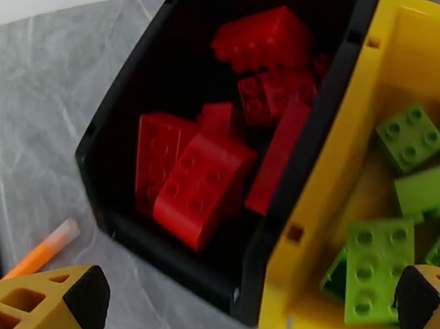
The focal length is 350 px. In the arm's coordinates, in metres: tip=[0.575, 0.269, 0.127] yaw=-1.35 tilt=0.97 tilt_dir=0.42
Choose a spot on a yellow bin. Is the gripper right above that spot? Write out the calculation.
Yellow bin: at (439, 52)
Spot straight below the gripper: (285, 286)
Offset right in the image ≈ 0.086 m
Offset up in the image ≈ 0.106 m
Image right, in the arm's axes = (cos(yaw), sin(yaw)) = (cos(-1.35), sin(-1.35)) = (0.219, -0.976)
Image up, in the arm's axes = (-sin(yaw), cos(yaw)) = (0.976, 0.219)
Move = offset right · image right + offset up · image up = 0.086 · (0.219, -0.976) + 0.106 · (0.976, 0.219) = (0.122, -0.061) m
Target = tip + move = (0.575, 0.269) + (0.122, -0.061) = (0.697, 0.208) m
Length of the move = √(0.122² + (-0.061)²) = 0.136 m
Lined up (within 0.02 m)? 0.136 ≥ 0.02, so no
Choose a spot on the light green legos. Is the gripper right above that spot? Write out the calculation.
Light green legos: at (424, 187)
Spot straight below the gripper: (285, 286)
Offset right in the image ≈ 0.066 m
Offset up in the image ≈ 0.042 m
Image right, in the arm's axes = (cos(yaw), sin(yaw)) = (cos(-1.35), sin(-1.35)) = (0.219, -0.976)
Image up, in the arm's axes = (-sin(yaw), cos(yaw)) = (0.976, 0.219)
Move = offset right · image right + offset up · image up = 0.066 · (0.219, -0.976) + 0.042 · (0.976, 0.219) = (0.055, -0.055) m
Target = tip + move = (0.575, 0.269) + (0.055, -0.055) = (0.630, 0.214) m
Length of the move = √(0.055² + (-0.055)²) = 0.078 m
Lined up (within 0.02 m)? 0.078 ≥ 0.02, so no
